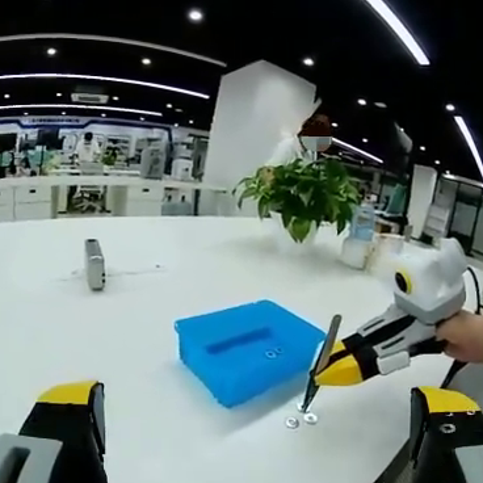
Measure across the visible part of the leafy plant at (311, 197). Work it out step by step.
Physical span: about 32.1 cm
Endpoints: (258, 210), (355, 187)
Span in pixels = sqrt((355 - 258)^2 + (210 - 187)^2) = 100 px
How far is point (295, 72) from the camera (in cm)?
310.7
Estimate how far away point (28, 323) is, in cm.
29.6
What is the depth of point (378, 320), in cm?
29.1
